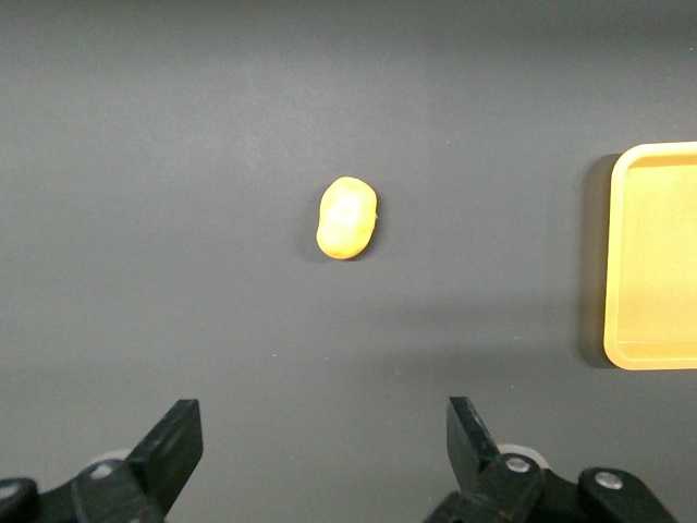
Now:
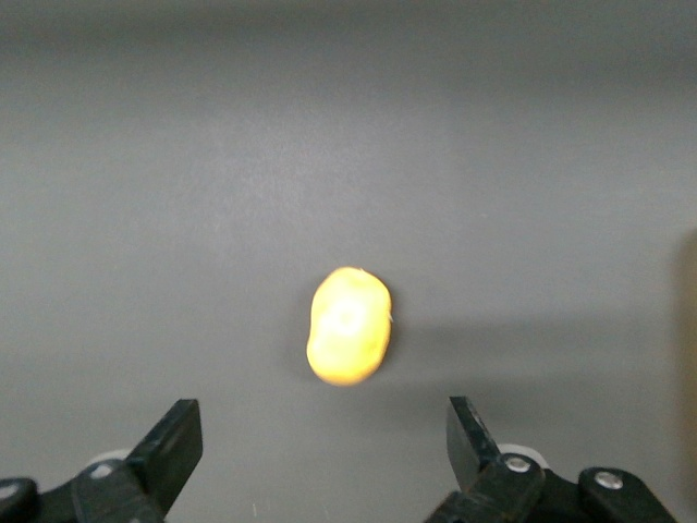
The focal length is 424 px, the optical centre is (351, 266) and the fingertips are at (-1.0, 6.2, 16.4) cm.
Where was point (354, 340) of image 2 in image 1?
[350, 227]
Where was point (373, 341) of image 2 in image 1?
[364, 227]
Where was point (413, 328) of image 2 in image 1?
[392, 223]
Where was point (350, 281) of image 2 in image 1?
[348, 185]
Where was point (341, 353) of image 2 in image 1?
[341, 236]
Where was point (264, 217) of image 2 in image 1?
[284, 139]
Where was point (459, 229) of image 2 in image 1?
[429, 152]
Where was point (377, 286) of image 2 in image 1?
[368, 189]
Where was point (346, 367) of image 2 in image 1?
[345, 246]
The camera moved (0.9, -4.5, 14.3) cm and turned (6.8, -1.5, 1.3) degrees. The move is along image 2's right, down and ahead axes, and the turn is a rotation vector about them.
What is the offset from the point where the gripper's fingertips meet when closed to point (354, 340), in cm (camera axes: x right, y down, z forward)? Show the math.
In image 1: (350, 227)
Lens distortion: small
Corrected for the turn = (350, 227) rotated by (-6.8, 1.5, -1.3) degrees = (361, 277)
Disparity in y = 277 - 340 = -63 px
Pixels from centre = 277 - 266 = 11 px
Depth = (focal length · move down - pixels from centre · move ahead) / disparity = (424 · (-4.5) - 11 · 14.3) / (-63) = (-1908 - 157.3) / (-63) = -2065.3 / (-63) = 32.8 cm
Right of the camera = (x - centre x) · depth / focal length = (354 - 351) · 32.8 / 424 = 0.2 cm
Down from the camera = (y - centre y) · depth / focal length = (340 - 266) · 32.8 / 424 = 5.7 cm
From the fingertips = (right, down, depth) - fingertips = (0.2, 5.7, 32.8) - (-1.0, 6.2, 16.4) = (1.2, -0.5, 16.4) cm
Is that point where the fingertips would close? no
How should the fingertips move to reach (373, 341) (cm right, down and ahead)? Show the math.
In image 1: (364, 227)
Lens distortion: small
Corrected for the turn = (364, 227) rotated by (-6.8, 1.5, -1.3) degrees = (375, 277)
Disparity in y = 277 - 341 = -64 px
Pixels from centre = 277 - 266 = 11 px
Depth = (focal length · move down - pixels from centre · move ahead) / disparity = (424 · (-4.5) - 11 · 14.3) / (-64) = (-1908 - 157.3) / (-64) = -2065.3 / (-64) = 32.3 cm
Right of the camera = (x - centre x) · depth / focal length = (373 - 351) · 32.3 / 424 = 1.7 cm
Down from the camera = (y - centre y) · depth / focal length = (341 - 266) · 32.3 / 424 = 5.7 cm
From the fingertips = (right, down, depth) - fingertips = (1.7, 5.7, 32.3) - (-1.0, 6.2, 16.4) = (2.7, -0.5, 15.9) cm
Is that point where the fingertips would close? no
